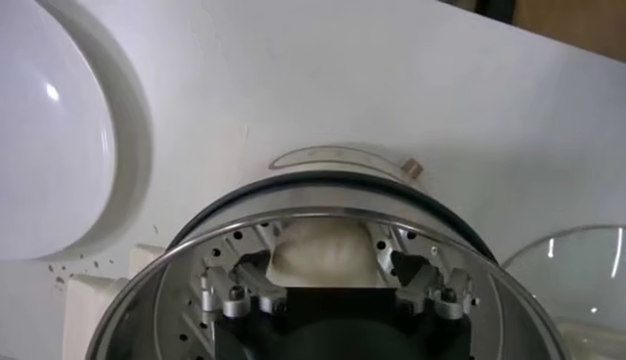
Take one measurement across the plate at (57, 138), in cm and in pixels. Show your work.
Physical size ≈ 25.5 cm
Opposite edges: (58, 22), (58, 250)
Size in the image = 250 − 22 = 228 px
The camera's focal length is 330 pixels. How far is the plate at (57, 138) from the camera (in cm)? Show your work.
Depth = focal length × physical size / size in the image = 330 × 25.5 / 228 = 36.9 cm
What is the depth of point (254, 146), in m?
0.363
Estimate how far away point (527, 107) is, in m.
0.347
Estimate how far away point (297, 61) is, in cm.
33.7
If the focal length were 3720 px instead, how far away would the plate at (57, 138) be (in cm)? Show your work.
Depth = focal length × physical size / size in the image = 3720 × 25.5 / 228 = 416.1 cm
